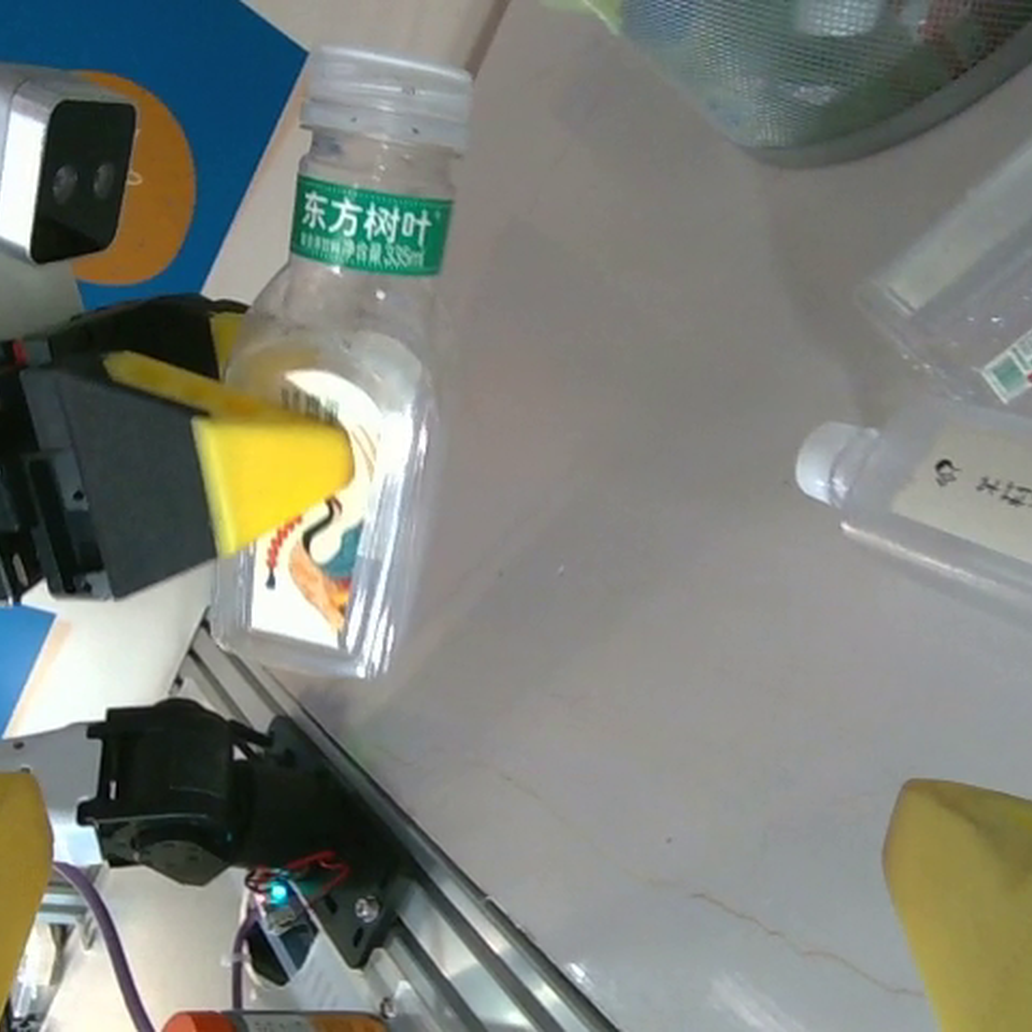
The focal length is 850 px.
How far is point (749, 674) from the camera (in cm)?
35.0
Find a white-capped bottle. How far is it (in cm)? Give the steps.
Position in the image: (338, 342)
Edge pixels: (310, 671), (364, 52)
Size in the image = sqrt((364 - 310)**2 + (671 - 52)**2) = 621 px
Physical size ~ 15.6 cm
Depth = focal length * physical size / size in the image = 850 * 15.6 / 621 = 21.4 cm
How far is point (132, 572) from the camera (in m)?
0.209
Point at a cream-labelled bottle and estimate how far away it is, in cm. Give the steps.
Position in the image: (1022, 510)
Edge pixels: (963, 591), (1010, 415)
Size in the image = sqrt((1010 - 963)**2 + (591 - 415)**2) = 182 px
Physical size ~ 5.6 cm
Depth = focal length * physical size / size in the image = 850 * 5.6 / 182 = 26.2 cm
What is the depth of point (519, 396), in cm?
54.2
